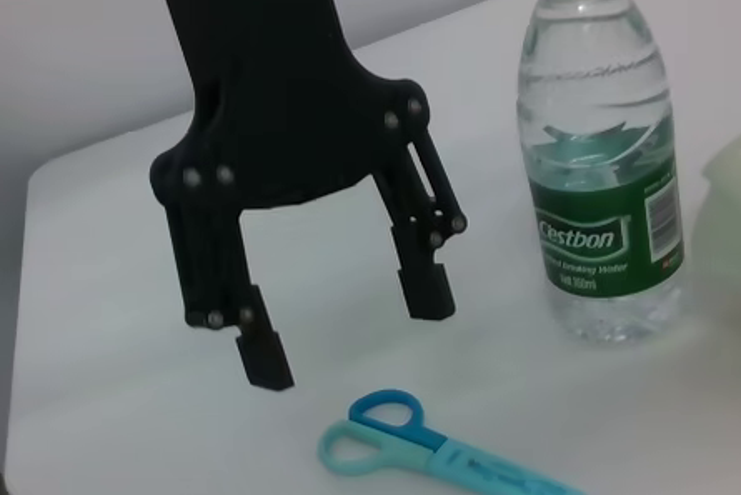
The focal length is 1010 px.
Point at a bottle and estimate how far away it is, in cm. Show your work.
Position in the image: (603, 137)
Opposite edges: (520, 135), (672, 122)
Apparent span = √((672 − 520)² + (135 − 122)²) = 153 px
Actual span ≈ 5.8 cm
Depth = focal length × actual span ÷ apparent span = 1010 × 5.8 ÷ 153 = 38.3 cm
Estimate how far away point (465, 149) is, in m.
0.63
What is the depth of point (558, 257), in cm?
43.1
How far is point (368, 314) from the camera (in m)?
0.52
